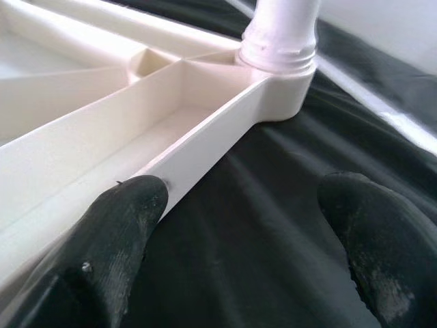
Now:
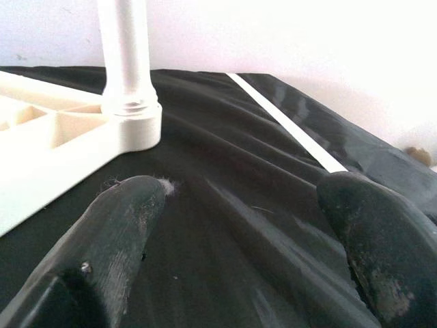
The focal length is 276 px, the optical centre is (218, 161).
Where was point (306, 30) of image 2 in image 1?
out of view
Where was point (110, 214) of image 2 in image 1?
on the gripper
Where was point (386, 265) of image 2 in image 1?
on the gripper
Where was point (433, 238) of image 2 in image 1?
on the gripper
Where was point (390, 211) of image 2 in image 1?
on the gripper
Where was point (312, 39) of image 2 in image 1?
out of view
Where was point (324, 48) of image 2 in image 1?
out of view
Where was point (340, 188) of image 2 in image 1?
on the gripper
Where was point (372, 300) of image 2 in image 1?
on the gripper
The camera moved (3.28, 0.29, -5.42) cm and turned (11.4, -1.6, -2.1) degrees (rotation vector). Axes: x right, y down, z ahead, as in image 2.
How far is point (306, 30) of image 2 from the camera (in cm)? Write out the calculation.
In image 1: out of view, so can't triangulate
Estimated depth ≈ 49.3 cm
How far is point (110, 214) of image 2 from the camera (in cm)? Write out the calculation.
In image 1: it moves with the camera, so can't triangulate
Estimated depth ≈ 6.7 cm
